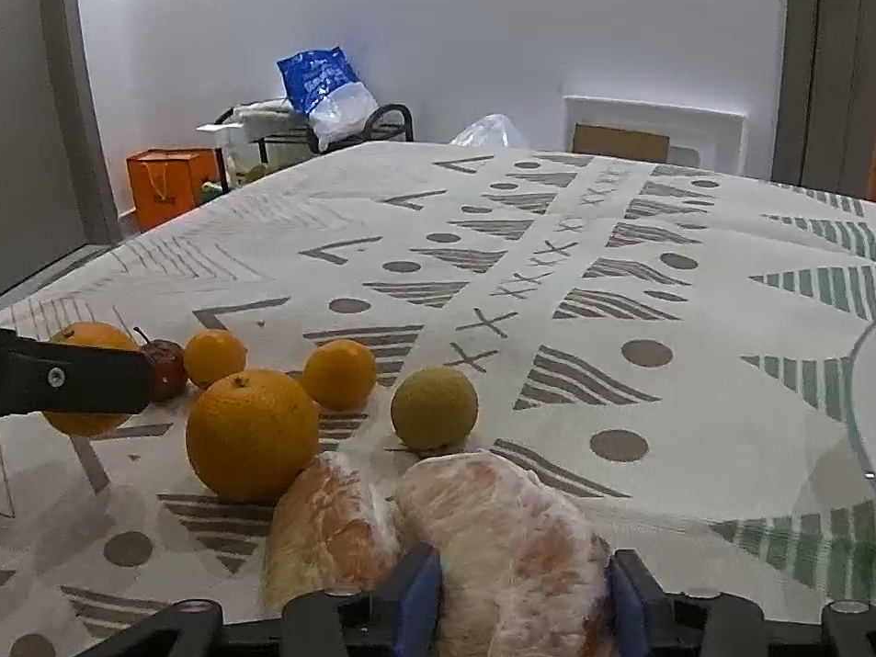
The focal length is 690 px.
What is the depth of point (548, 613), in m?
0.119
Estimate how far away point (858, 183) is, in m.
1.442
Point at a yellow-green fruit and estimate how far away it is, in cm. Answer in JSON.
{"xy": [434, 406], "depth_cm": 21.2}
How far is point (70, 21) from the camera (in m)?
1.841
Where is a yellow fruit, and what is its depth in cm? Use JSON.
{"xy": [255, 426], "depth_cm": 18.5}
